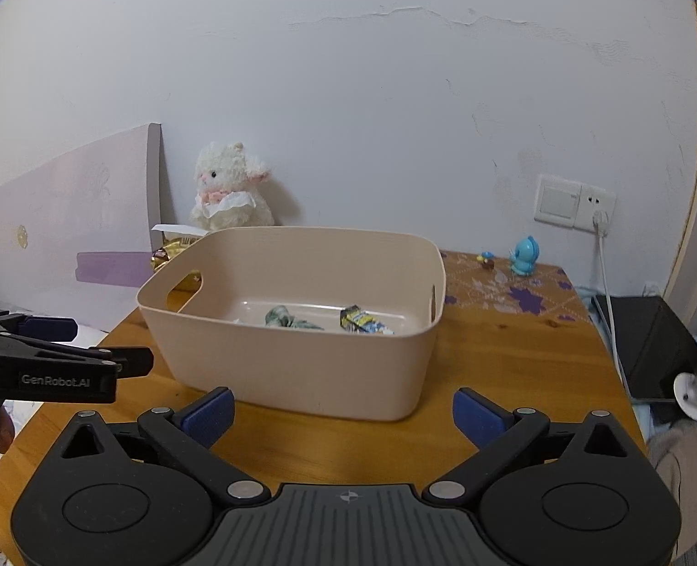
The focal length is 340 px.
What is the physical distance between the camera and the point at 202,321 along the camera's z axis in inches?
10.27

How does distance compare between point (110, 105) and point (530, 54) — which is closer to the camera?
point (530, 54)

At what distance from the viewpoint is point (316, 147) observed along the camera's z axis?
24.27 inches

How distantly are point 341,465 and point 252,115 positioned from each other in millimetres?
625

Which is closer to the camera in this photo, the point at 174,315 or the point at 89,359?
the point at 89,359

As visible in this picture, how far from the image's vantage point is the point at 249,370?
11.27 inches

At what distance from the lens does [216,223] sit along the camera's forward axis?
0.575 m

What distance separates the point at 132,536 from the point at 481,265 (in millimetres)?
633

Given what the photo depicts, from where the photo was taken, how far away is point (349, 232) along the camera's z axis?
42.5 cm

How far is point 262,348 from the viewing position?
0.867 feet

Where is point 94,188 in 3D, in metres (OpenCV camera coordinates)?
(-0.648, -0.260, 0.683)

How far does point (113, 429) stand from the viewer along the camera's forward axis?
0.072 metres

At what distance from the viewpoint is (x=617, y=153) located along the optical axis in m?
0.468

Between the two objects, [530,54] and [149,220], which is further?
[149,220]

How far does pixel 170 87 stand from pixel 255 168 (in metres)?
0.331

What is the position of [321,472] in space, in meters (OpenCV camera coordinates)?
(-0.023, 0.163, 0.264)

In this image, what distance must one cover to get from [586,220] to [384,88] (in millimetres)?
453

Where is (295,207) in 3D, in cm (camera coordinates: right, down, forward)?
(-10.8, -15.6, 68.8)

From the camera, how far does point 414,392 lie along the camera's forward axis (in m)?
0.289

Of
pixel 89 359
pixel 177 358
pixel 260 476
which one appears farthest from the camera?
pixel 177 358

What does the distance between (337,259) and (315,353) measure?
20.3 cm

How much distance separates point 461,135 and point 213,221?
1.514 ft

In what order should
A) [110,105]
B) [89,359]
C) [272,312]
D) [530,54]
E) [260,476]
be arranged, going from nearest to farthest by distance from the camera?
[89,359]
[260,476]
[272,312]
[530,54]
[110,105]
